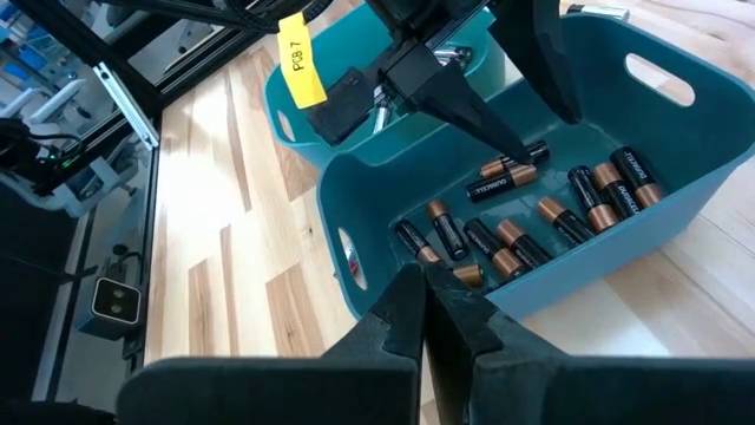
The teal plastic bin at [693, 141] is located 7 inches from the end effector's fingertips.
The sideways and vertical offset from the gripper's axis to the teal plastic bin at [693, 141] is 6 inches to the right and 1 inch up.
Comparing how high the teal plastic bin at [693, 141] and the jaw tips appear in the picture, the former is higher.
